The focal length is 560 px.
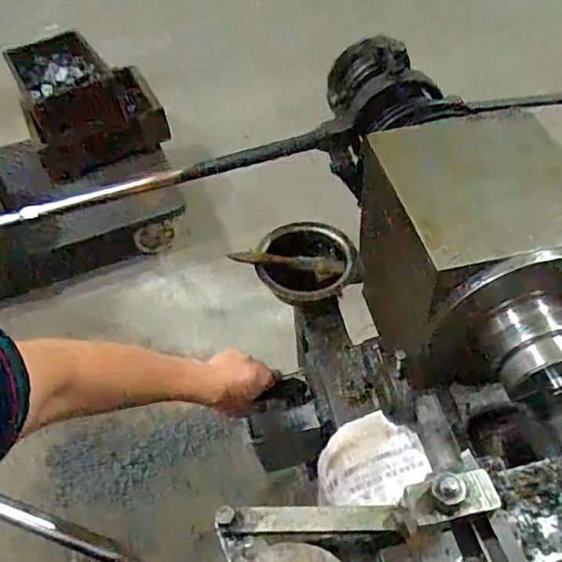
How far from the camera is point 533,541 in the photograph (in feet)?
1.207

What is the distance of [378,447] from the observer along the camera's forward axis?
605 millimetres

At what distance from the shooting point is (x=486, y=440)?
0.519 m

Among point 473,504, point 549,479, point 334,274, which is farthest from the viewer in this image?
point 334,274

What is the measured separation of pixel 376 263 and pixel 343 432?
219 mm

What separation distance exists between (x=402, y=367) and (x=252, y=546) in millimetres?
205

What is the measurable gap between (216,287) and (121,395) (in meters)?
1.285

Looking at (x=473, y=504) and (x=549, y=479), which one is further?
(x=549, y=479)

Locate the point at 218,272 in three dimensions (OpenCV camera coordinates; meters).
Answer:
(-0.199, -0.026, 1.789)

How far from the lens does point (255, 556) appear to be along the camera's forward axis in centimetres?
40.4

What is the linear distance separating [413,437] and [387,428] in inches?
1.24

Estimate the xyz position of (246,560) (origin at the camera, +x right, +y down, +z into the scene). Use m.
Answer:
(-0.025, 0.201, 0.403)

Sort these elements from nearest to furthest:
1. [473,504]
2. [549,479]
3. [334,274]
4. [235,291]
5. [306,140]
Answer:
1. [473,504]
2. [549,479]
3. [306,140]
4. [334,274]
5. [235,291]

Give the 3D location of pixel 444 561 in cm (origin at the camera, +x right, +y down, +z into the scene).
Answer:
(10.7, 18.3, 36.5)

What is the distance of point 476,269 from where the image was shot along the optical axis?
16.09 inches

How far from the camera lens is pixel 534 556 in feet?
1.186

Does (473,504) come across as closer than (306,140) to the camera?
Yes

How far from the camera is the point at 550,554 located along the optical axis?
363mm

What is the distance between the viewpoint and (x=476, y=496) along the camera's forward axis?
349mm

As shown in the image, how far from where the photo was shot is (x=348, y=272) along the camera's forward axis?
28.82 inches

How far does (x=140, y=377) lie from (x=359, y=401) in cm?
28.4

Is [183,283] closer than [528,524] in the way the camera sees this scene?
No

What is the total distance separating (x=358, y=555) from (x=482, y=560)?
9.8 cm
